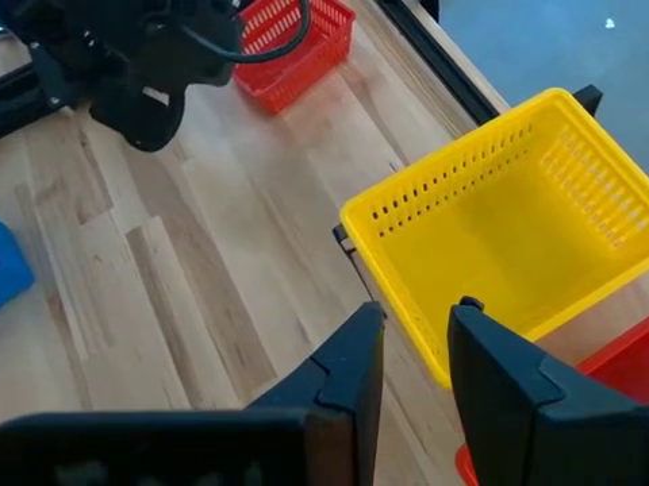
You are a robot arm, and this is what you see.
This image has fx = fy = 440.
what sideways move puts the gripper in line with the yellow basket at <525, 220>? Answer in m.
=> right by 0.093 meters
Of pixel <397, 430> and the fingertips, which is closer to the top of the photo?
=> the fingertips
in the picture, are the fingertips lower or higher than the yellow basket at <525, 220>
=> lower
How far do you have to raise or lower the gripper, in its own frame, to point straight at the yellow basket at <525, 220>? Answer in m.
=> down by 0.035 meters
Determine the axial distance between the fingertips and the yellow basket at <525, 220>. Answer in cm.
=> 19.5 centimeters
